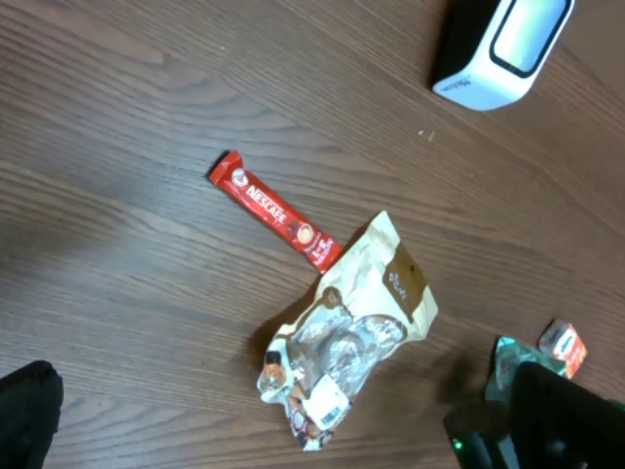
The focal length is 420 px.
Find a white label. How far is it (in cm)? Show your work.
Location: (327, 403)
Edge pixels: (311, 417), (339, 390)
Size in pixels = √((339 - 311)² + (417 - 390)²) = 39 px
Actual size ≈ 3.8 cm
Depth = focal length · actual size / size in pixels = 420 · 3.8 / 39 = 40.9 cm
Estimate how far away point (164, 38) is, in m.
0.335
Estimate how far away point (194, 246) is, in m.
0.368
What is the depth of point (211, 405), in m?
0.396
